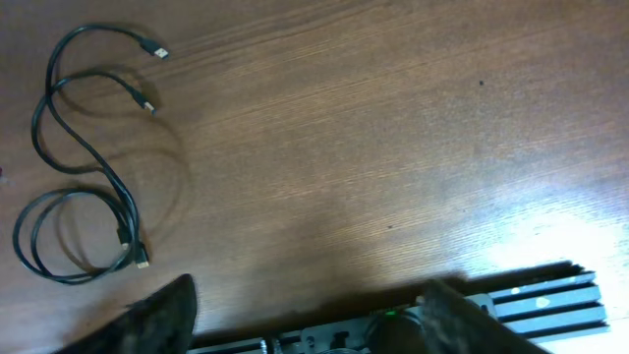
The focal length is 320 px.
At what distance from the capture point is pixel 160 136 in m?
0.398

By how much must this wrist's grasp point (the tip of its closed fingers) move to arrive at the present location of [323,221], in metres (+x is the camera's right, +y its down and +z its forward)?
(0.014, 0.018, 0.275)

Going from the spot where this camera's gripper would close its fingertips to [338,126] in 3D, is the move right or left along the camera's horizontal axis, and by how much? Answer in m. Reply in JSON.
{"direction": "right", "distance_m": 0.031}

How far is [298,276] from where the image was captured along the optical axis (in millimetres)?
376

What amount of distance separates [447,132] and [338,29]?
16.8 centimetres

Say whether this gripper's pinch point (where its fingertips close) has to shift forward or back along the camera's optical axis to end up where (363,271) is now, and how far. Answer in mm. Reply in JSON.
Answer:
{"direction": "forward", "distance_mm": 270}

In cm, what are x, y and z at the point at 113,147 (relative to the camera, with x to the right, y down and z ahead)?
(-25.5, -3.8, 40.8)

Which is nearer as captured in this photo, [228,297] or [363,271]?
[363,271]

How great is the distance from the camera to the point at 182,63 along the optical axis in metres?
0.391

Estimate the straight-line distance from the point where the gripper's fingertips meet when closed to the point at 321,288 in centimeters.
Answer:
29.4

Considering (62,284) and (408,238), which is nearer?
(408,238)

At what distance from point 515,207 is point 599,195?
0.082 m

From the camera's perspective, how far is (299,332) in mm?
357

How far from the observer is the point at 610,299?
1.077ft

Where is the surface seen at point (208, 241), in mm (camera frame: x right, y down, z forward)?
(-126, 80, 391)

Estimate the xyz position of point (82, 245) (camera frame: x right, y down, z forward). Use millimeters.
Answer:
(-304, 91, 418)

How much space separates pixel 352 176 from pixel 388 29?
0.169m

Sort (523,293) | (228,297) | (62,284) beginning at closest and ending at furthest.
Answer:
(523,293)
(228,297)
(62,284)

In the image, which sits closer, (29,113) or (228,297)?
(228,297)

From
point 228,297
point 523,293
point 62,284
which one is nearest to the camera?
point 523,293

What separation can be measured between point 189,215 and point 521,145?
1.274 feet

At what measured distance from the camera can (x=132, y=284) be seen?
0.409m

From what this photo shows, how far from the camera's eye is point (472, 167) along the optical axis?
13.58 inches

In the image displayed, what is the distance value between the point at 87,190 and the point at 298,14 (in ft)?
1.138

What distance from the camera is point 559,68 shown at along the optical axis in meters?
0.330

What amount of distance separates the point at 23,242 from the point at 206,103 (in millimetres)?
324

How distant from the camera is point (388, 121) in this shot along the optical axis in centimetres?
35.6
